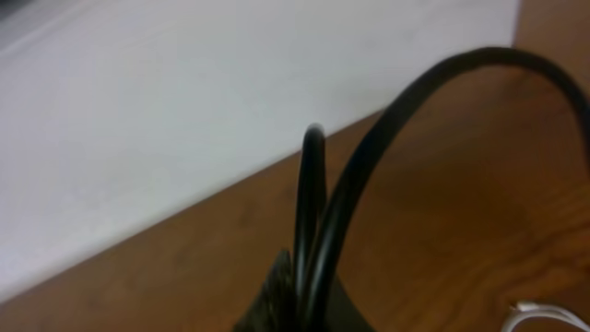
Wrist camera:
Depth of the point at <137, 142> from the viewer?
Depth: 472 mm.
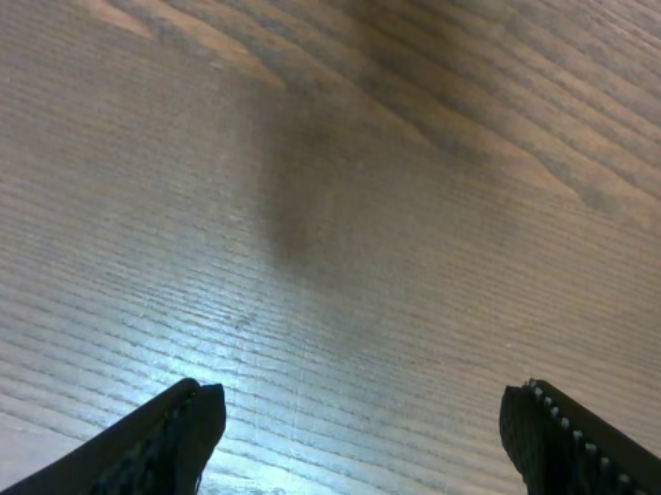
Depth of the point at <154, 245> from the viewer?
Depth: 205 mm.
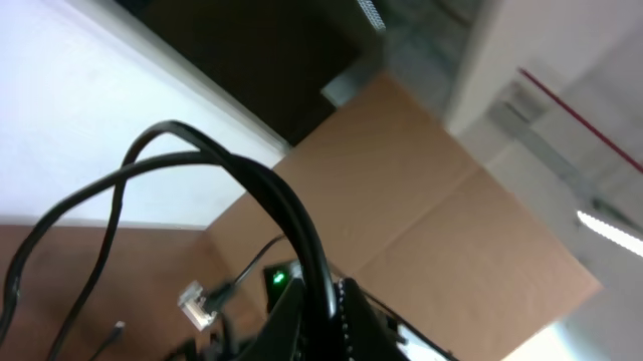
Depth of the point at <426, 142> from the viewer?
Depth: 942 mm.
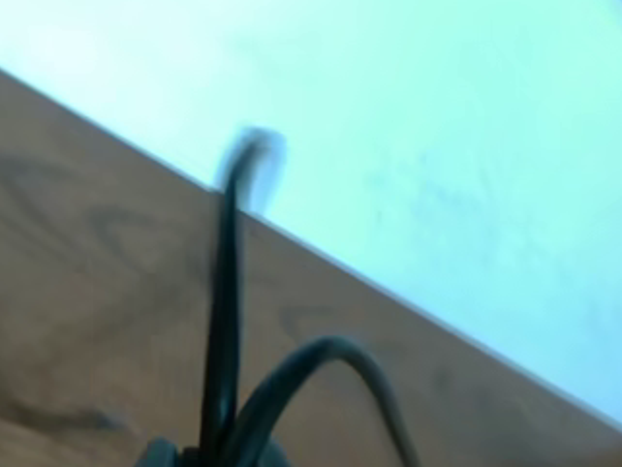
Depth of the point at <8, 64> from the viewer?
Depth: 493 mm.
